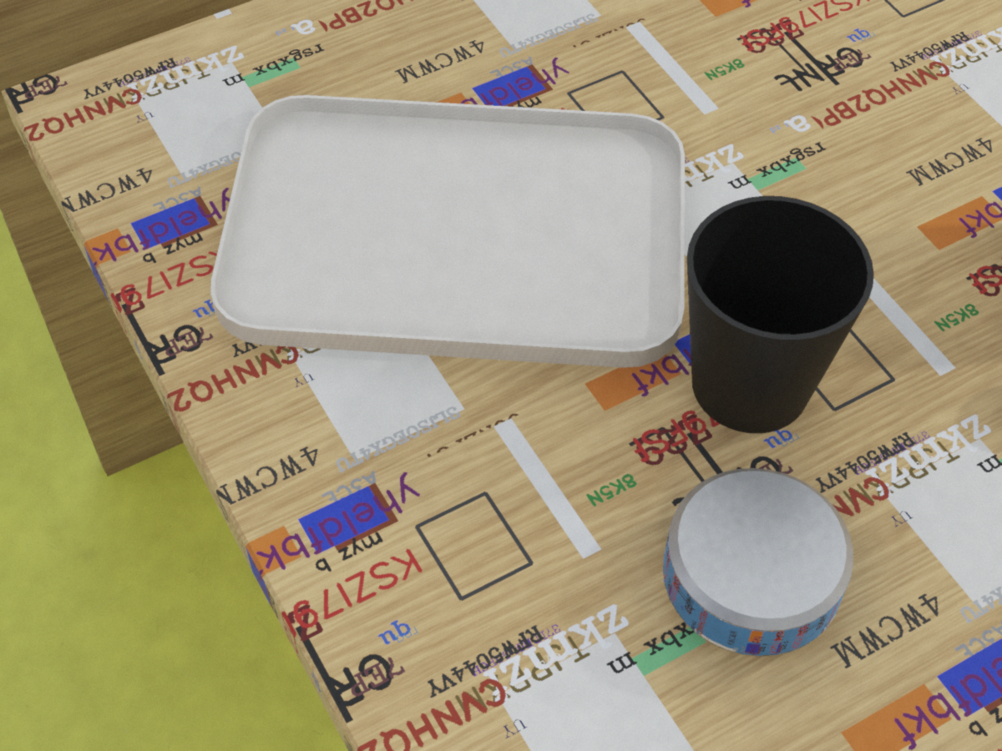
The camera is separated from the can at (756, 561) by 68.7 cm.
From the lens, the cup at (771, 290) is about 77.3 cm away.
The picture puts the tray at (455, 232) at a depth of 84.2 cm.
Pixel (529, 208) is at a depth of 85.2 cm.
Comparing pixel (386, 60) with pixel (716, 404), the nearer to the camera is pixel (716, 404).
Pixel (871, 411) lies at roughly 77.7 cm from the camera.
